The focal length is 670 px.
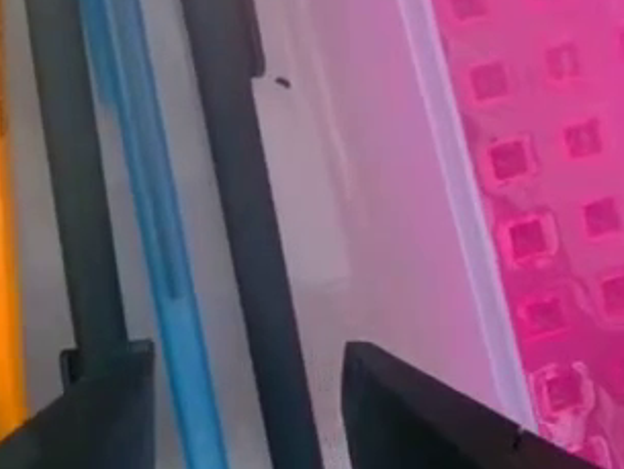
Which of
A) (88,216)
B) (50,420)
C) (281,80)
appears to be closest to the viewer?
(50,420)

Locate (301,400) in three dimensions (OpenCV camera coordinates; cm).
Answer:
(-0.2, 3.1, 12.5)

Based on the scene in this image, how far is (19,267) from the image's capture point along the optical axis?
0.384 ft

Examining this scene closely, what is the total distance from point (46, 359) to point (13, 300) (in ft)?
0.042

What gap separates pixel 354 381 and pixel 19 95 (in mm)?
79

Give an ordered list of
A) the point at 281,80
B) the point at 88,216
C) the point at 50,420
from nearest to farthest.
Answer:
the point at 50,420 < the point at 88,216 < the point at 281,80

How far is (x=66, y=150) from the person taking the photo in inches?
4.46

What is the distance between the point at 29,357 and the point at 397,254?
0.248 ft

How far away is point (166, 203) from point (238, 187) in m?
0.014

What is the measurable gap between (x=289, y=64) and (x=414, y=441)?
0.082 metres

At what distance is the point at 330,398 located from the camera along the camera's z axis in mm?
136

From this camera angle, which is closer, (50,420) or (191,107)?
(50,420)

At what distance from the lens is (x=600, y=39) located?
153mm

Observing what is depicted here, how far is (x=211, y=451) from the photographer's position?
11.7cm

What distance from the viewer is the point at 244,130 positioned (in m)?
0.125

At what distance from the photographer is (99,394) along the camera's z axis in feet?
0.261

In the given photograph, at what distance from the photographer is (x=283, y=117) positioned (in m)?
0.136

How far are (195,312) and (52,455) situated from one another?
57mm

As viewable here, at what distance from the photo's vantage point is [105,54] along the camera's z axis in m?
0.120

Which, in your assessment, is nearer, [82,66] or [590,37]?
[82,66]

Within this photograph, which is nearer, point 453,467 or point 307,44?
point 453,467

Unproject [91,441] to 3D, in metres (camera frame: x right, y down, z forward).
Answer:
(-0.023, 0.022, 0.067)

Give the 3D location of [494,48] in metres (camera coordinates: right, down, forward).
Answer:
(0.036, -0.038, 0.148)
